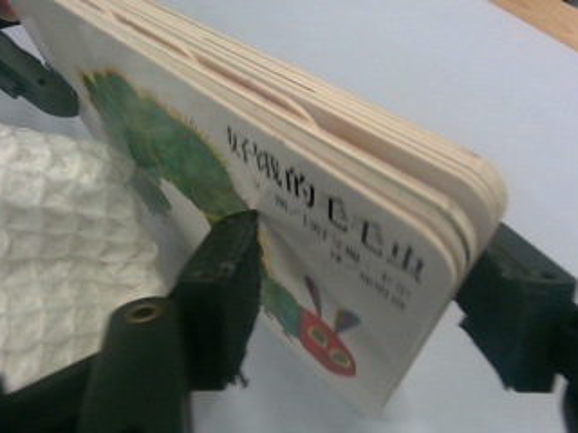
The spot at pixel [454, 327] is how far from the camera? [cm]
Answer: 17.5 cm.
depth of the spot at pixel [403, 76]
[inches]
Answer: 11.3 in.
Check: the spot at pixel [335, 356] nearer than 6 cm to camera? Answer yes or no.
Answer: No.
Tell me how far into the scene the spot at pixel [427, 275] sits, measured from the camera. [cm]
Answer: 6.2 cm.
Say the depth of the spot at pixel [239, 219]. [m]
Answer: 0.091 m.
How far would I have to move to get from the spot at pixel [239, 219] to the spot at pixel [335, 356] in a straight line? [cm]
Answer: 6.1 cm.
